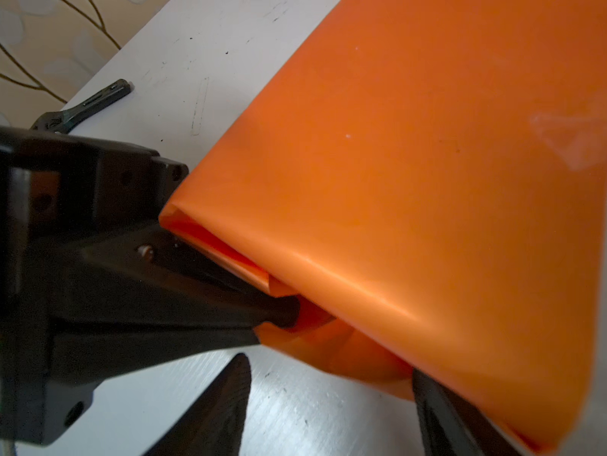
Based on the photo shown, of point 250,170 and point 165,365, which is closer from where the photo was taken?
point 250,170

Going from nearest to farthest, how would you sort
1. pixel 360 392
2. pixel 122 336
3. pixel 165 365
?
pixel 122 336, pixel 360 392, pixel 165 365

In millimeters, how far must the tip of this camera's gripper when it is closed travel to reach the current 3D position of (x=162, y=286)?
68

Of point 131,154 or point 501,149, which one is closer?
point 501,149

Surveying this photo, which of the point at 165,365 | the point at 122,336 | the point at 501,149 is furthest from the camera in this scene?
the point at 165,365

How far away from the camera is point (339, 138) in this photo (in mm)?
93

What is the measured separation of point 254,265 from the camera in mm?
100

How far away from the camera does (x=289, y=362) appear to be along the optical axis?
151mm

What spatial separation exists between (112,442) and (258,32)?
0.387 meters

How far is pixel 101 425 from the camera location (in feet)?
0.618

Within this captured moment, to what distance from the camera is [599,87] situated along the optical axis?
0.257 feet

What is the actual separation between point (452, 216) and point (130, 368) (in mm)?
126

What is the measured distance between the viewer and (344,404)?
131 mm

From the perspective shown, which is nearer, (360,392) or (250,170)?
(250,170)

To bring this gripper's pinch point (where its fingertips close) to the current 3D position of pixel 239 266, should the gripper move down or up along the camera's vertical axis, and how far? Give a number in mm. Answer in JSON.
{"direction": "up", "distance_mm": 34}

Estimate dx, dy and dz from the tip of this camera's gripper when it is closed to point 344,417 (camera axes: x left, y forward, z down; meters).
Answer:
(-0.011, 0.034, 0.041)

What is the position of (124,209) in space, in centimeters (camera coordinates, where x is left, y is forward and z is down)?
(7.7, 12.1, -0.8)

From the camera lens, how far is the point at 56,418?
104 mm

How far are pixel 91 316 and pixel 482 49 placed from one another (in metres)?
0.169

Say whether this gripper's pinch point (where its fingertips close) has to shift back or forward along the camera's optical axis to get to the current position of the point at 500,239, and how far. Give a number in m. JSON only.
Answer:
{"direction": "back", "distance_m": 0.025}

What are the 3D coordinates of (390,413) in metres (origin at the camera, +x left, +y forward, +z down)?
(-0.043, 0.121, 0.084)

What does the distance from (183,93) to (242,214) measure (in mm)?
308

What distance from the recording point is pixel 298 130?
0.100 m

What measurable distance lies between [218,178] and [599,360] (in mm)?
174

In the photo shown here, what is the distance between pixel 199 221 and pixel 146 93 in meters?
0.361

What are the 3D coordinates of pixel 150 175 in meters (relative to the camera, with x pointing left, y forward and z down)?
(0.072, 0.131, -0.024)

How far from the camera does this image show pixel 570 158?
7.2 cm
